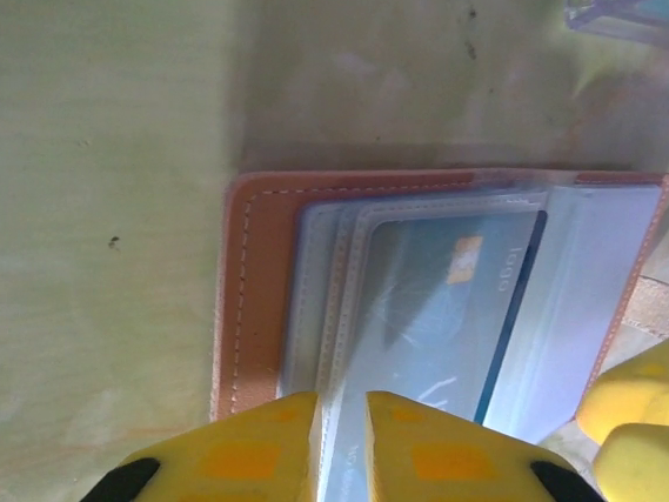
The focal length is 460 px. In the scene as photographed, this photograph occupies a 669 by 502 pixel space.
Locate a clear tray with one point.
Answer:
(643, 6)

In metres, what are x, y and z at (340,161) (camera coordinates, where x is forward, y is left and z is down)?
(0.088, -0.001, -0.017)

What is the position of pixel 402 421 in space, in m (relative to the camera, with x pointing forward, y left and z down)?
(0.077, -0.011, 0.028)

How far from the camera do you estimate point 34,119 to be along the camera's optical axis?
6.0cm

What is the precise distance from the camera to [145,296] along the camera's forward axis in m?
0.077

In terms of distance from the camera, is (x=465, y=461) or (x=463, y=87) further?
(x=463, y=87)

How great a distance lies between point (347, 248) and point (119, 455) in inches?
2.27

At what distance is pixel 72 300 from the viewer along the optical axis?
71 millimetres

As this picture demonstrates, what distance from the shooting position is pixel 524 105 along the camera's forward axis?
0.112m

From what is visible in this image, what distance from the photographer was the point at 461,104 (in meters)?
0.100

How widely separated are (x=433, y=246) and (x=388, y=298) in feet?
0.046

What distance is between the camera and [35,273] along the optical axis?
2.63 inches

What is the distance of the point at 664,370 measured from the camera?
108mm

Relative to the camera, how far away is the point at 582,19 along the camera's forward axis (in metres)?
0.108

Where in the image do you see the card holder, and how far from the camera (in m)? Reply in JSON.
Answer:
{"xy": [255, 300], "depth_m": 0.084}

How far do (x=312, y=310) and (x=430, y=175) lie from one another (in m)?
0.039

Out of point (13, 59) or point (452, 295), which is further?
point (452, 295)

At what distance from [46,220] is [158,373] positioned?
1.35 inches
